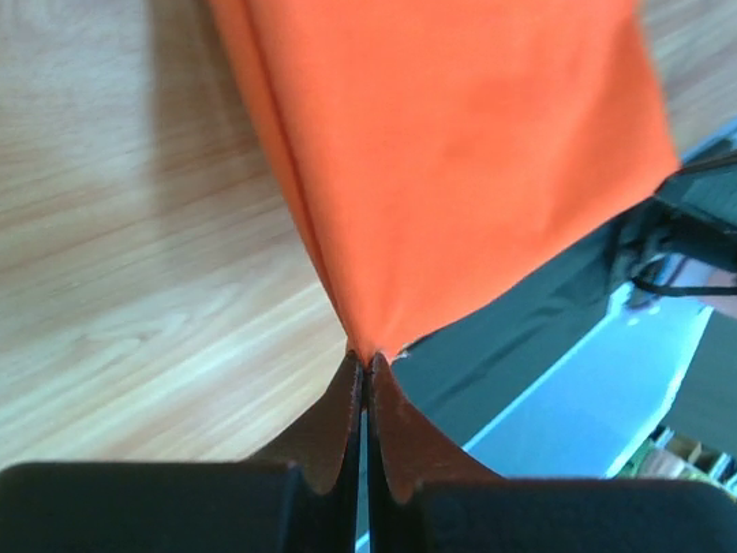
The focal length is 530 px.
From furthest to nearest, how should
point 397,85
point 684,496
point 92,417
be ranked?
point 397,85
point 92,417
point 684,496

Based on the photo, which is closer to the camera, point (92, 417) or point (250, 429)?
point (92, 417)

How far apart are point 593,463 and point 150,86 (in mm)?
689

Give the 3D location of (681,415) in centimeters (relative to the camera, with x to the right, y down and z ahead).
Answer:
(148.9, 66.2, 249.0)

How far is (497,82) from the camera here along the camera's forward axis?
21.5cm

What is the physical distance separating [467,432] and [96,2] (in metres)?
0.311

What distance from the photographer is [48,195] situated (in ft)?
0.427

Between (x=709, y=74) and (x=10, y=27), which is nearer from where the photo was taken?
(x=10, y=27)

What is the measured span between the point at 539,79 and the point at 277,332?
0.155 meters

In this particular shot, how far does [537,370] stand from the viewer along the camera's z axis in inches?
15.37

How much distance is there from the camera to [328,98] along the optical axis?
163 mm

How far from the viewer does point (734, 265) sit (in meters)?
0.389

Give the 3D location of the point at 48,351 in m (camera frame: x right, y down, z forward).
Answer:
(-0.089, 0.021, 0.145)

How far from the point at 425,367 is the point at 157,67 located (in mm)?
200

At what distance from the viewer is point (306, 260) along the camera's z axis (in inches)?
7.76

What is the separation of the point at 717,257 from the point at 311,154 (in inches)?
14.64

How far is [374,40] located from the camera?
17.1 cm

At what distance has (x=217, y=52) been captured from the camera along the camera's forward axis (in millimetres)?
144

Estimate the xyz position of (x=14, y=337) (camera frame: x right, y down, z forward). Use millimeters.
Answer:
(-93, 16, 138)

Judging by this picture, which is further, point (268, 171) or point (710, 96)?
point (710, 96)

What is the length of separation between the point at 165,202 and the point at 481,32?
0.438 feet

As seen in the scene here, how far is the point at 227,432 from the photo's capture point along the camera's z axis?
206 mm

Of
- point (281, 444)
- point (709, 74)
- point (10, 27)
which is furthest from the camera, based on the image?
point (709, 74)
